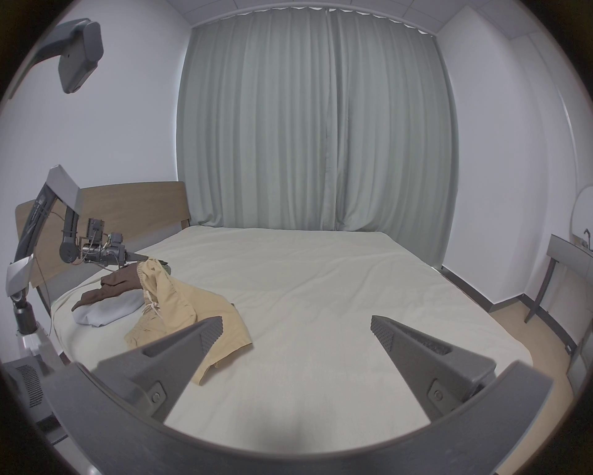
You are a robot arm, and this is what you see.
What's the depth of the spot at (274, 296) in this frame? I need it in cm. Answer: 54.7cm
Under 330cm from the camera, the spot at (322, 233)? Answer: Yes
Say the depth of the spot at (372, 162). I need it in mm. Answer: 1223mm
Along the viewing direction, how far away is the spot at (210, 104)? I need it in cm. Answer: 113.9cm
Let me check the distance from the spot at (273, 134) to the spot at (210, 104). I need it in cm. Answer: 74.1cm
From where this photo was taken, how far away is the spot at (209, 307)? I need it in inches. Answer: 16.4in
